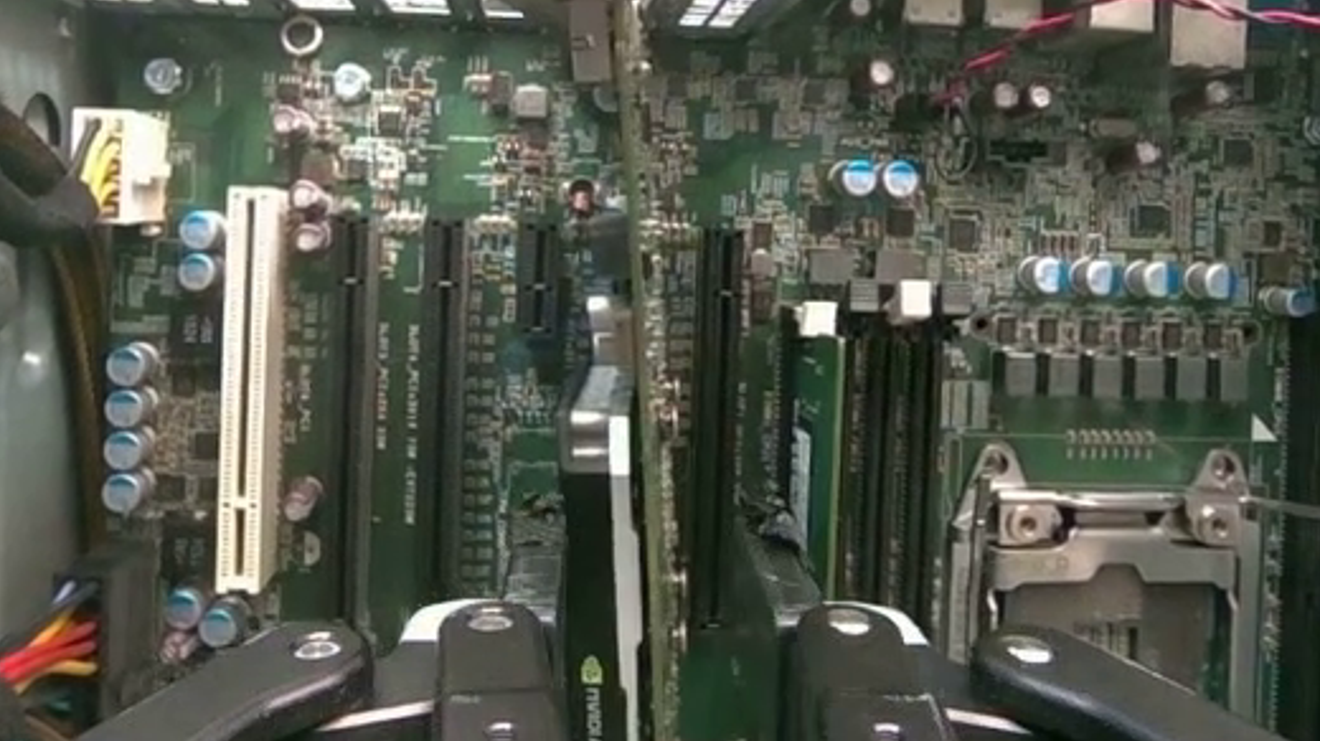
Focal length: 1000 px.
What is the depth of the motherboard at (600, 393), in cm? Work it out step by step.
True span: about 27.0 cm
Edge pixels: (112, 393), (1285, 393)
Span in pixels = 1285 - 112 = 1173 px
Depth = focal length * true span / span in pixels = 1000 * 27.0 / 1173 = 23.0 cm
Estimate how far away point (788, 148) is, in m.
0.230
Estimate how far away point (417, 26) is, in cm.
22.6
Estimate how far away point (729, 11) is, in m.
0.200
